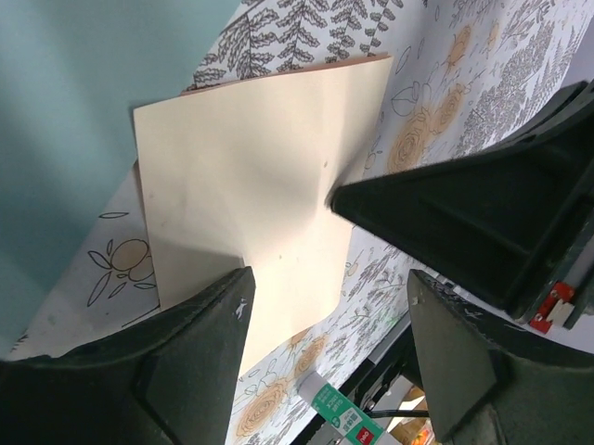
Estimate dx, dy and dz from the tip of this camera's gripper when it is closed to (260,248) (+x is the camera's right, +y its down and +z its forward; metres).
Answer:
(-0.024, -0.010, 0.004)

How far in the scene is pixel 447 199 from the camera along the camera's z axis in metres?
0.158

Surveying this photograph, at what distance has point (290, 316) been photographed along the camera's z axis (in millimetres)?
202

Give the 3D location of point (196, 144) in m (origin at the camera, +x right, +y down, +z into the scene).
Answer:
(-0.026, -0.020, 0.107)

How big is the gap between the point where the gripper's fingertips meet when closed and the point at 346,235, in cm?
6.0

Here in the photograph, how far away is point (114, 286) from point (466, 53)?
20.2 cm

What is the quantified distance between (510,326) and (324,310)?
0.153 m

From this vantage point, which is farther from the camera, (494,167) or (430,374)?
(494,167)

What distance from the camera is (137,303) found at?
4.75 inches

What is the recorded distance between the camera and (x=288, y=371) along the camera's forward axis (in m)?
0.239

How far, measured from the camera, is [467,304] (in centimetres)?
10.3

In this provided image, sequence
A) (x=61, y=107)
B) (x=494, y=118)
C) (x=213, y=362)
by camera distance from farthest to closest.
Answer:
(x=494, y=118) → (x=213, y=362) → (x=61, y=107)

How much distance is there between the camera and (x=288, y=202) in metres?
0.151

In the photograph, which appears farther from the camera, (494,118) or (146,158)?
(494,118)

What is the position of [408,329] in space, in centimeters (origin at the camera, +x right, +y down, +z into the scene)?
(12.8, 12.2, 44.4)

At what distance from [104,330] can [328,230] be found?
102 millimetres

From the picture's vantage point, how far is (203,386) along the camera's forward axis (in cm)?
9.7

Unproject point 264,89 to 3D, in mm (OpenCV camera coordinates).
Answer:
(-9, -38, 114)

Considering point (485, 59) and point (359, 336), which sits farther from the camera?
point (359, 336)

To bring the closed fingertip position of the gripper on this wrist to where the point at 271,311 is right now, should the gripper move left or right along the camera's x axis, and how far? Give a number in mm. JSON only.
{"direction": "left", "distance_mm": 22}

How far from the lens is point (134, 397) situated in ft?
0.213

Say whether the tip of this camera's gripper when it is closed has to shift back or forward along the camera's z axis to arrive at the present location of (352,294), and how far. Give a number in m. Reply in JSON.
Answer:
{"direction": "forward", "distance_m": 0.109}

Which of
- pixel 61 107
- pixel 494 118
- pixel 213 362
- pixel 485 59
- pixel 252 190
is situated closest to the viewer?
pixel 61 107

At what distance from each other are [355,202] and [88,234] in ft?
0.334

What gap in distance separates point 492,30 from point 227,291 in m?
0.209

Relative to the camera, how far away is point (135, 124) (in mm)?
92

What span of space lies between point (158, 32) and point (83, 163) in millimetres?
32
